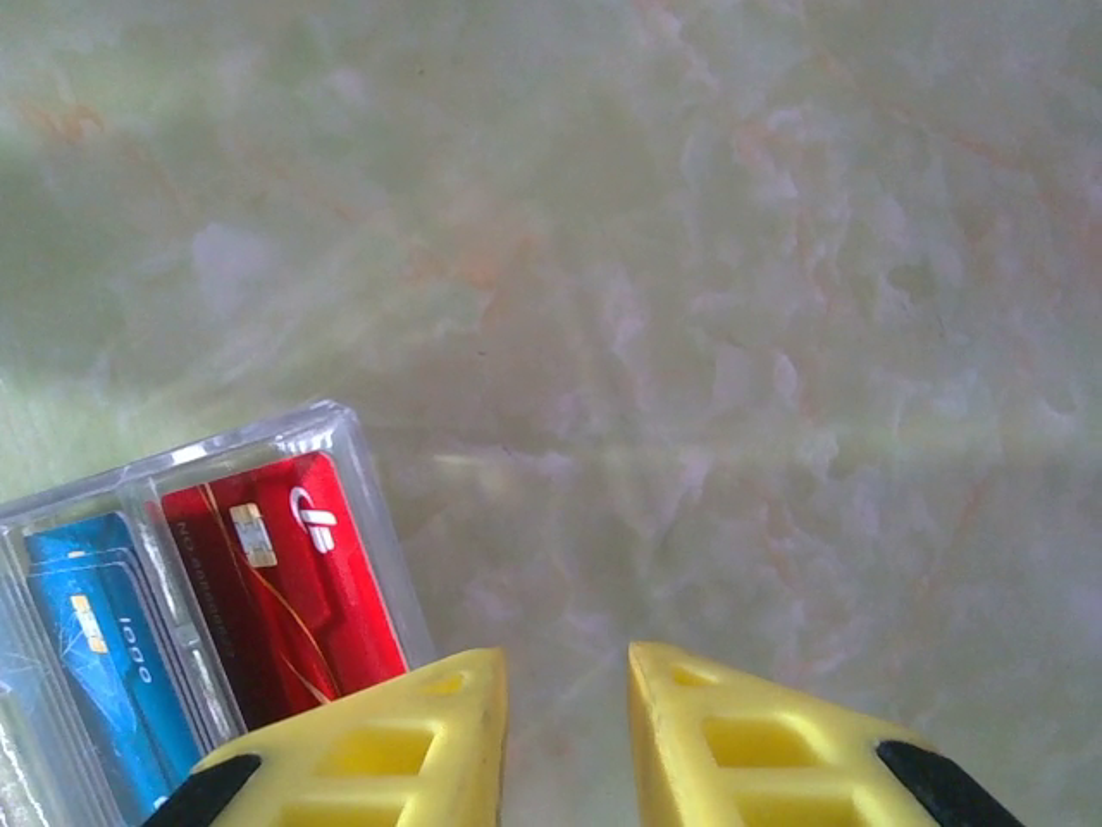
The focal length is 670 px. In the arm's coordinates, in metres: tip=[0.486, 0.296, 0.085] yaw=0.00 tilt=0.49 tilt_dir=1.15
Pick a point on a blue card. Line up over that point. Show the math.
Blue card: pixel (104, 664)
Where the gripper would land: (507, 572)
Gap right in the picture: about -0.075 m
Gap up in the picture: about -0.004 m
Picture right, in the arm's axes = (cos(yaw), sin(yaw)) = (cos(0.00), sin(0.00)) = (1.000, 0.000)
Picture up, in the arm's axes = (-sin(yaw), cos(yaw)) = (0.000, 1.000)
Move = gap right * picture right + gap up * picture up = -0.075 * (1.000, 0.000) + (-0.004) * (0.000, 1.000) = (-0.075, -0.004) m
Target = tip + move = (0.486, 0.296) + (-0.075, -0.004) = (0.411, 0.292) m
Distance to move = sqrt((-0.075)^2 + (-0.004)^2) = 0.075 m
Lined up before the move (within 0.02 m)? 0.075 >= 0.02, so no
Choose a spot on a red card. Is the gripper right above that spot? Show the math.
Red card: pixel (284, 595)
Where the gripper would land: (507, 572)
Gap right in the picture: about -0.040 m
Gap up in the picture: about 0.011 m (as if seen from straight overhead; perspective puts the point's pixel below the landing spot)
Picture right, in the arm's axes = (cos(yaw), sin(yaw)) = (cos(0.00), sin(0.00)) = (1.000, 0.000)
Picture up, in the arm's axes = (-sin(yaw), cos(yaw)) = (0.000, 1.000)
Move = gap right * picture right + gap up * picture up = -0.040 * (1.000, 0.000) + 0.011 * (0.000, 1.000) = (-0.040, 0.011) m
Target = tip + move = (0.486, 0.296) + (-0.040, 0.011) = (0.446, 0.307) m
Distance to move = sqrt((-0.040)^2 + 0.011^2) = 0.041 m
Lined up (within 0.02 m)? 0.041 >= 0.02, so no
